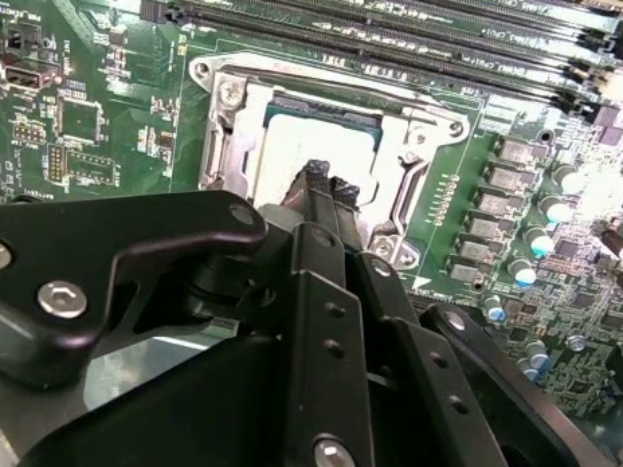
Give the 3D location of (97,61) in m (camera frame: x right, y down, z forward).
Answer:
(-0.079, -0.063, 0.191)

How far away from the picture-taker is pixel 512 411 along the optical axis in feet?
0.334

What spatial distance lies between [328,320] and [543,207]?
0.145 meters

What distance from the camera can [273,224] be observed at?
4.84 inches

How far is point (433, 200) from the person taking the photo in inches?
8.25

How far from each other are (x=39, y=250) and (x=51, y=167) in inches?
6.09

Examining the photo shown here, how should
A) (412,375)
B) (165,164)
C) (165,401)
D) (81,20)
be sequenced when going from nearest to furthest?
(165,401) → (412,375) → (81,20) → (165,164)

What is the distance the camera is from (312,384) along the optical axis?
0.072 m

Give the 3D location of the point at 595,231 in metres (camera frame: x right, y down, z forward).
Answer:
(0.109, -0.001, 0.212)

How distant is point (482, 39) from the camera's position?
18.0 centimetres

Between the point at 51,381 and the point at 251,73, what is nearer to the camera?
the point at 51,381

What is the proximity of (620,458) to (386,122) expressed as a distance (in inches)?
6.09

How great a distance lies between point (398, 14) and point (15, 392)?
0.160 metres

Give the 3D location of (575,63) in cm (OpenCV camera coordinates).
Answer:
(8.7, -5.6, 18.1)

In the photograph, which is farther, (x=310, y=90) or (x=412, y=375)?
(x=310, y=90)

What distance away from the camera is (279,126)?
19.1 cm

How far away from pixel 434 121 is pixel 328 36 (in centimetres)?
4.8

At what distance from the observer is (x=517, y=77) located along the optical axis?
18.5 centimetres

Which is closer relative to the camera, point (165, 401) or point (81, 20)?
point (165, 401)

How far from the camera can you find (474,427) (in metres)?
0.080

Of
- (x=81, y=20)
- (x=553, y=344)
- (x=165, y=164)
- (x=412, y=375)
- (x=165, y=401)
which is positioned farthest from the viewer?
(x=553, y=344)

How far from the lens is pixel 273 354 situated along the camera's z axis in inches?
3.36
